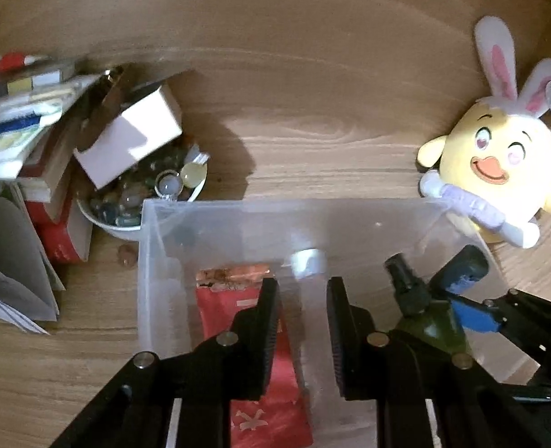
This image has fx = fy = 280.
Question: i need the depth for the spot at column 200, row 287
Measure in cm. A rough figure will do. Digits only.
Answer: 17

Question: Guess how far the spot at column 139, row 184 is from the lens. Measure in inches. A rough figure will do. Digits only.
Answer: 7

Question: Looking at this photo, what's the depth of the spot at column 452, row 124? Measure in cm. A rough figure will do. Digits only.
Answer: 31

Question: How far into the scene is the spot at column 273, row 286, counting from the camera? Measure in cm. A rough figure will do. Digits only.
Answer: 11

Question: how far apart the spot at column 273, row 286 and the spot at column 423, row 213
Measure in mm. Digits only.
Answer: 175

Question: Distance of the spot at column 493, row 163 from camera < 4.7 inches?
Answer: no

